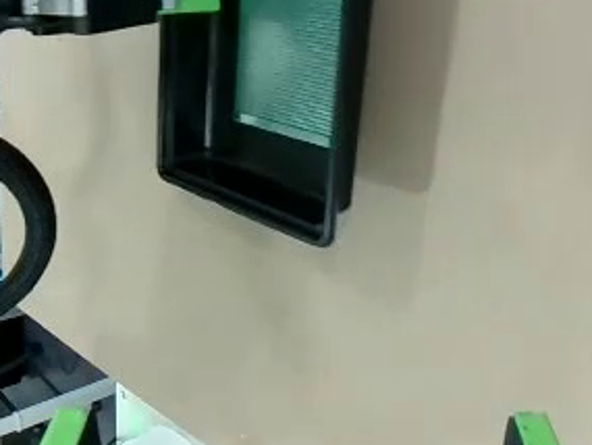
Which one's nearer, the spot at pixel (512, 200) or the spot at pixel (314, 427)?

the spot at pixel (512, 200)

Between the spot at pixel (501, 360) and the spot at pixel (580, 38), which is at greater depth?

the spot at pixel (501, 360)

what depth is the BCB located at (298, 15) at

375 mm

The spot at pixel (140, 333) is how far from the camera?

564 mm

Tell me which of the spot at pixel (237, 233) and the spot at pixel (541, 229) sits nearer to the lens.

the spot at pixel (541, 229)

